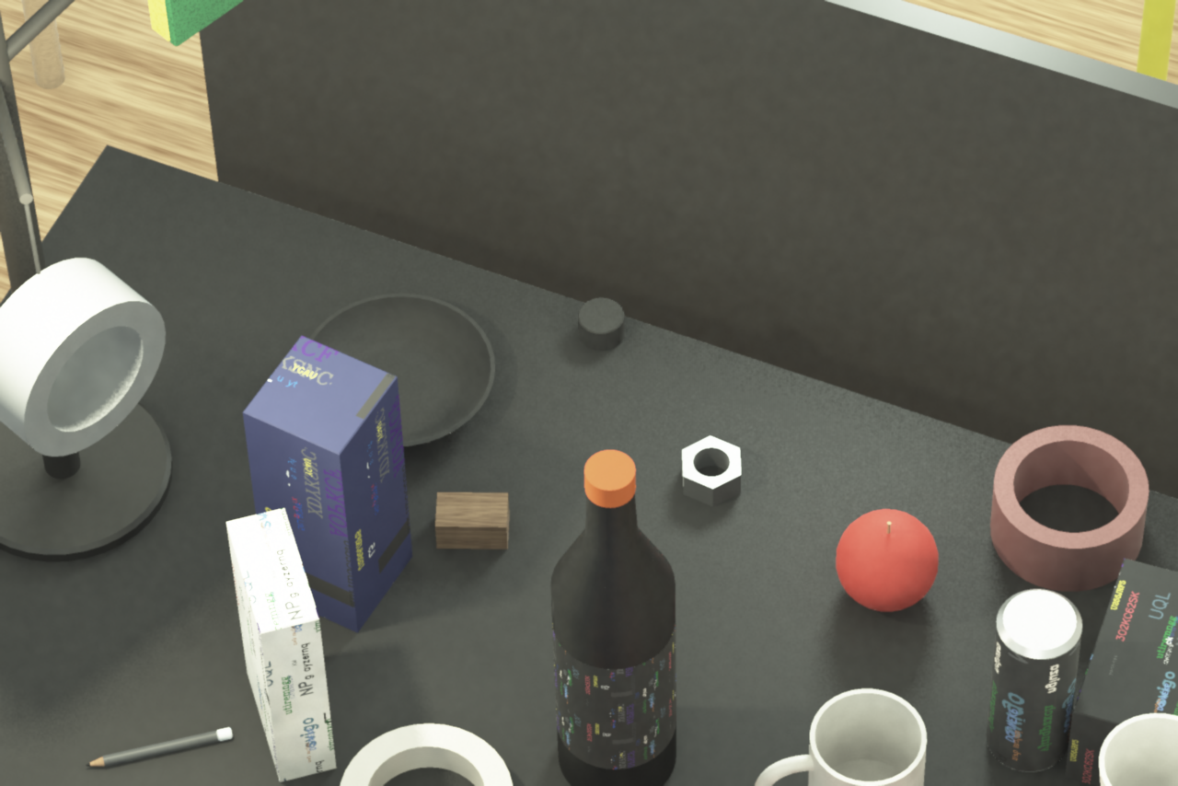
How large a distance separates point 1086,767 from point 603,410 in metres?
0.433

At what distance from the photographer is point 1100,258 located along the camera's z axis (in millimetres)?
3108

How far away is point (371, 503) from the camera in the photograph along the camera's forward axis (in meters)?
2.884

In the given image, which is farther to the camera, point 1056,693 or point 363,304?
point 363,304

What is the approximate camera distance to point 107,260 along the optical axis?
3.154 m

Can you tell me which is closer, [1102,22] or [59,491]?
[59,491]

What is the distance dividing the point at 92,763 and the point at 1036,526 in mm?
630

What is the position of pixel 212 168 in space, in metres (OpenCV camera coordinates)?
(-0.344, -0.205, 4.117)

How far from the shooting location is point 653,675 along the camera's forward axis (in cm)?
276.8

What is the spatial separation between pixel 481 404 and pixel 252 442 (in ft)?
0.782

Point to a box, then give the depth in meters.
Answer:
(282, 644), 2.767 meters

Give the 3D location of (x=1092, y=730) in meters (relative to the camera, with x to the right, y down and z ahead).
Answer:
(0.316, 0.211, 2.822)

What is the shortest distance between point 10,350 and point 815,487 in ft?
2.003

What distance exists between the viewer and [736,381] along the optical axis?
10.094 ft

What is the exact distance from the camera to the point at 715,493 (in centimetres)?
300.1

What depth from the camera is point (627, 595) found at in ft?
8.886

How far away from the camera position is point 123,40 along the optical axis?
4.218 m

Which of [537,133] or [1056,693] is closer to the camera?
[1056,693]
